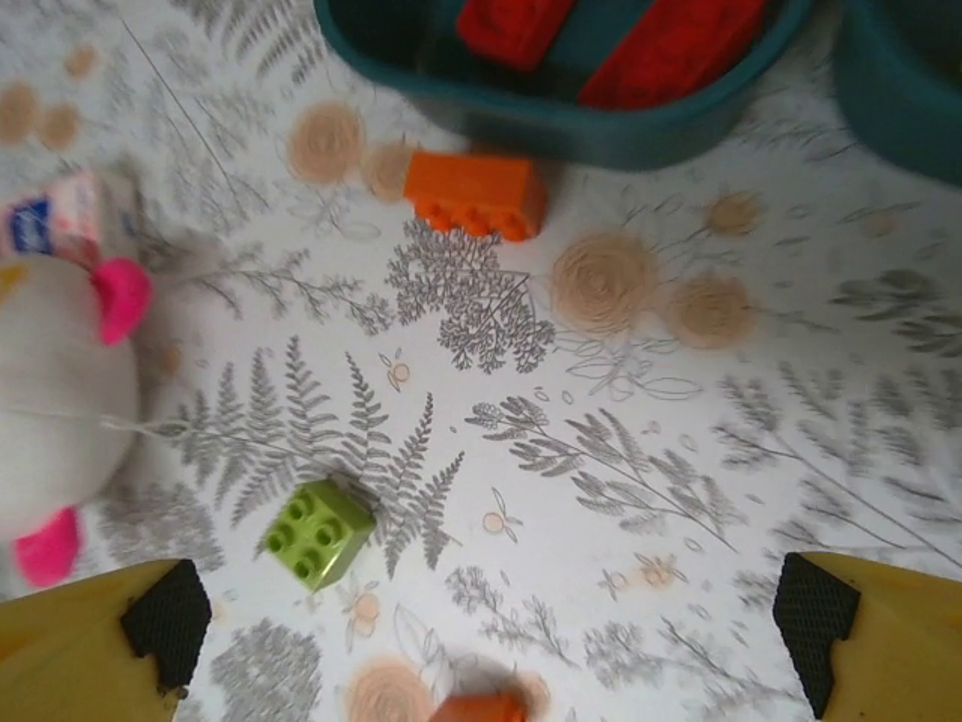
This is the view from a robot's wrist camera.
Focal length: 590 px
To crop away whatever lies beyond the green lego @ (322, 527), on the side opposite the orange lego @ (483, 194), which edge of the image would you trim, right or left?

left

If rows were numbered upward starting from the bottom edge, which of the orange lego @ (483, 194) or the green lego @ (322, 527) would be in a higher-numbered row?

the orange lego

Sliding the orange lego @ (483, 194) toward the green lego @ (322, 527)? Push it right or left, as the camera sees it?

left

